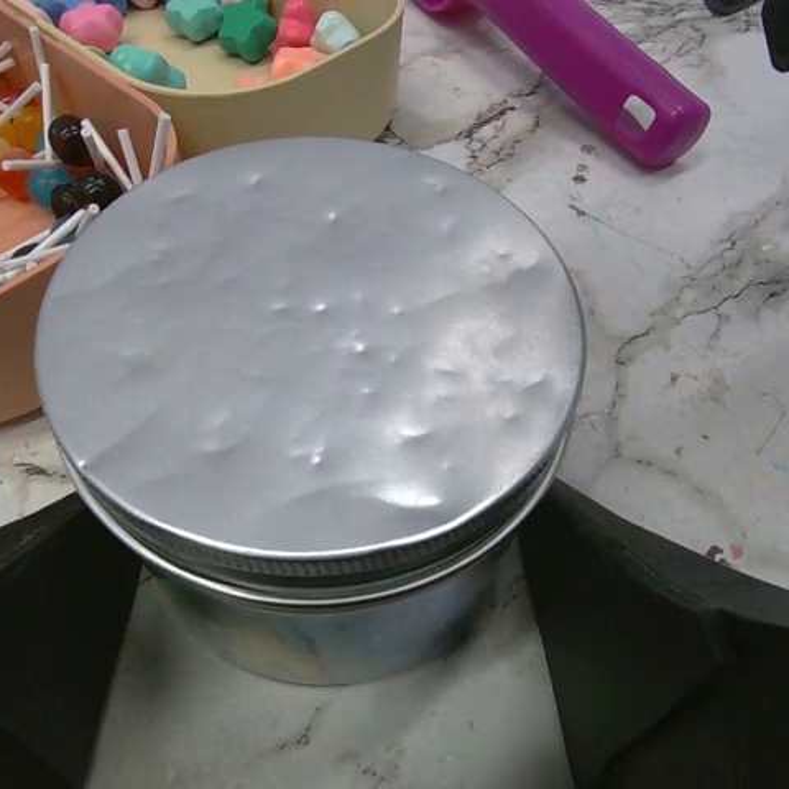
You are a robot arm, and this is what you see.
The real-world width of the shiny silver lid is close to 0.08 m.
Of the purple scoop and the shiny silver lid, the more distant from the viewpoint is the purple scoop.
